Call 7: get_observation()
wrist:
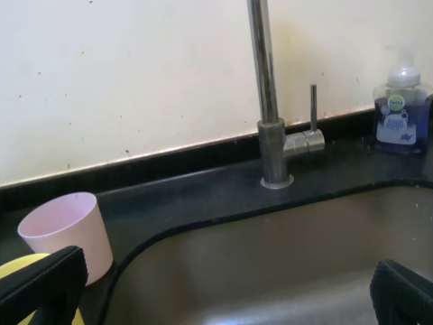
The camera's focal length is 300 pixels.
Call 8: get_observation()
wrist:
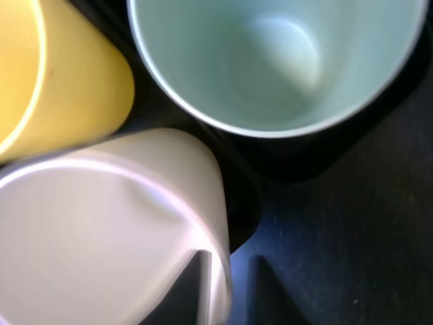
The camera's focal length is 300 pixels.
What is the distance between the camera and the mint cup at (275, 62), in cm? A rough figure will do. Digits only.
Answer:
16
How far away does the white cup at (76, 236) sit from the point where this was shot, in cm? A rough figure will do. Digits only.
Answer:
11
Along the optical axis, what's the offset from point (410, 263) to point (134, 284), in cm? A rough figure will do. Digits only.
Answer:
-4
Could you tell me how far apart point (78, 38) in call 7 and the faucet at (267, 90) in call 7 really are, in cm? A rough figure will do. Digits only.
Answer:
28
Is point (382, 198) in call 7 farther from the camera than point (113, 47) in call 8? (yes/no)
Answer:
yes
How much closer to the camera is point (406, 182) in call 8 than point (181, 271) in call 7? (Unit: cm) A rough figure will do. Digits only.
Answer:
23
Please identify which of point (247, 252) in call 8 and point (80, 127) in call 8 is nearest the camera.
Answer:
point (80, 127) in call 8
